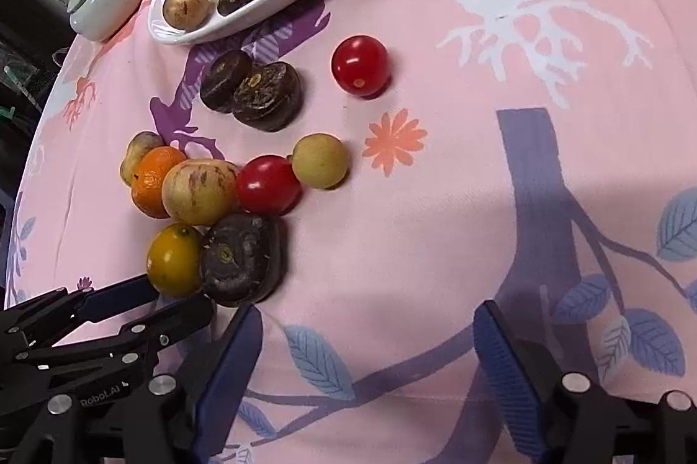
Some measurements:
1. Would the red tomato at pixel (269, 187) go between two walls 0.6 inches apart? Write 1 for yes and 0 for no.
0
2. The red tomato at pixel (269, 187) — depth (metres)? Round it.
Around 0.18 metres
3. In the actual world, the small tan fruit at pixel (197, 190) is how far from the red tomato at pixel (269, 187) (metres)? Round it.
Around 0.04 metres
